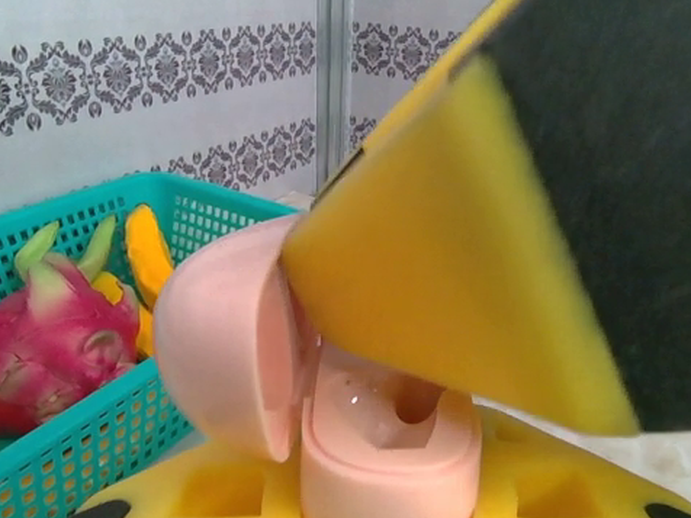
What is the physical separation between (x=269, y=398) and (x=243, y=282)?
13 mm

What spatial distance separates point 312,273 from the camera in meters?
0.07

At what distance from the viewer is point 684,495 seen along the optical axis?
1.221 ft

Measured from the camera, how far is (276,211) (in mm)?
517

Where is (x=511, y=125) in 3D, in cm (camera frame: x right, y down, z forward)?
(1.2, -1.0, 4.1)

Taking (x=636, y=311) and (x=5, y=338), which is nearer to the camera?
(x=636, y=311)

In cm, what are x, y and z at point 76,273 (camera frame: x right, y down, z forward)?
(-19.5, 1.0, 42.6)

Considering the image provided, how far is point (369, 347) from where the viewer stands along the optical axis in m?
0.07

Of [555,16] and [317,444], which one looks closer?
[555,16]

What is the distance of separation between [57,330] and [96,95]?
270 millimetres

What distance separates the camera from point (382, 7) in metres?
0.75

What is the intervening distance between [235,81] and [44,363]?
43.2cm

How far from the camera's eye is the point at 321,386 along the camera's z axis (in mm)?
71

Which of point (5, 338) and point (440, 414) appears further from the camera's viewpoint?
point (5, 338)

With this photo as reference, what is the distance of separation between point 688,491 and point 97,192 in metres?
0.54

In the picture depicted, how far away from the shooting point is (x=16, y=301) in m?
0.38

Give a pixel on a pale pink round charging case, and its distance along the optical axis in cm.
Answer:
(391, 454), 6.1 cm

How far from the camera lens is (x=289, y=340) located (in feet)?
0.23
